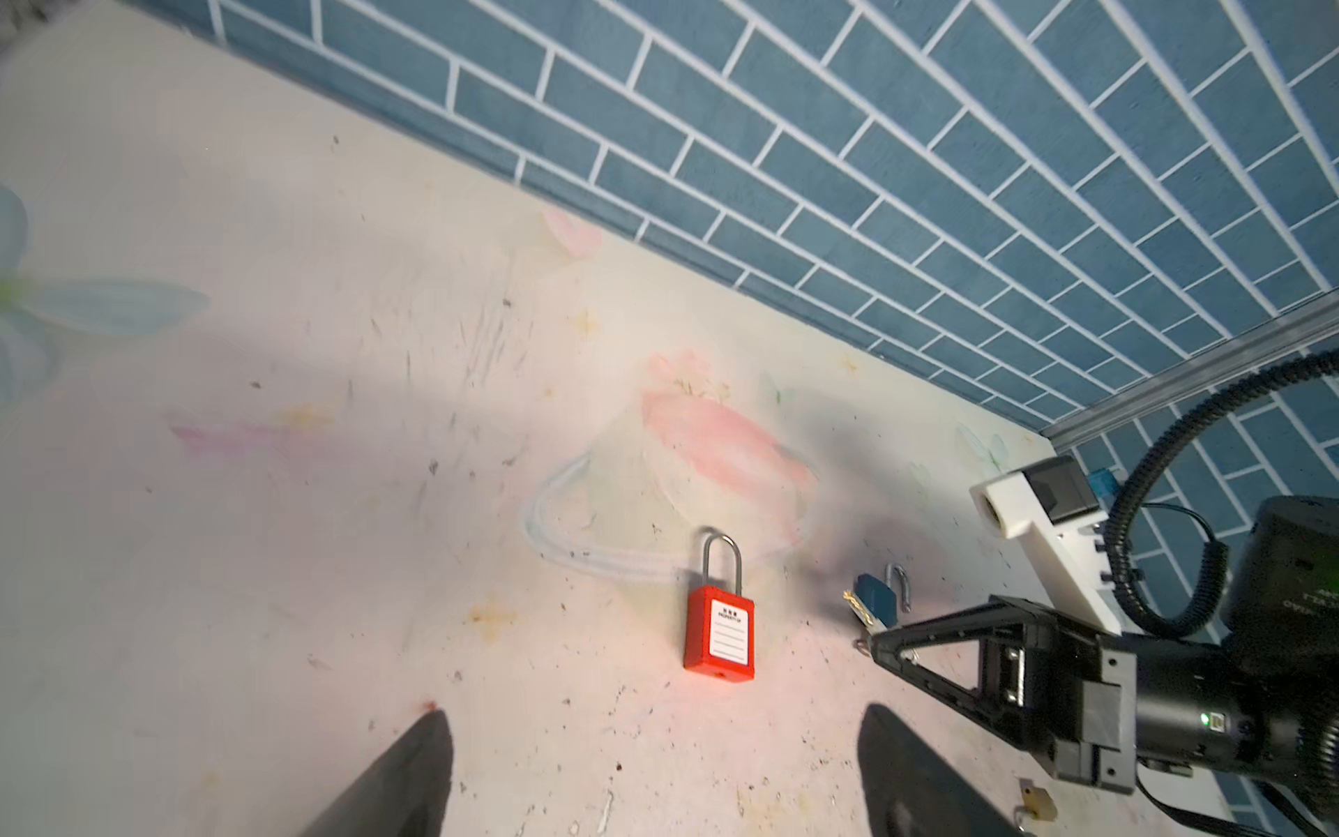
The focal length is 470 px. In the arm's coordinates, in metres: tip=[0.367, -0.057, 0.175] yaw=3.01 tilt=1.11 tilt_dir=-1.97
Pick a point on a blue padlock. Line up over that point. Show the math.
Blue padlock: at (877, 598)
Spot straight below the gripper: (475, 760)
Gap right in the image ≈ 0.284 m
Gap up in the image ≈ 0.104 m
Image right, in the arm's axes = (cos(yaw), sin(yaw)) = (cos(3.01), sin(3.01)) = (-0.991, 0.131)
Image up, in the arm's axes = (-sin(yaw), cos(yaw)) = (-0.131, -0.991)
Move = gap right * image right + gap up * image up = 0.284 * (-0.991, 0.131) + 0.104 * (-0.131, -0.991) = (-0.295, -0.066) m
New position = tip + move = (0.367, -0.057) + (-0.295, -0.066) = (0.072, -0.123) m
Length of the move = sqrt((-0.295)^2 + (-0.066)^2) = 0.302 m
Already lined up (within 0.02 m)? 0.302 >= 0.02, so no
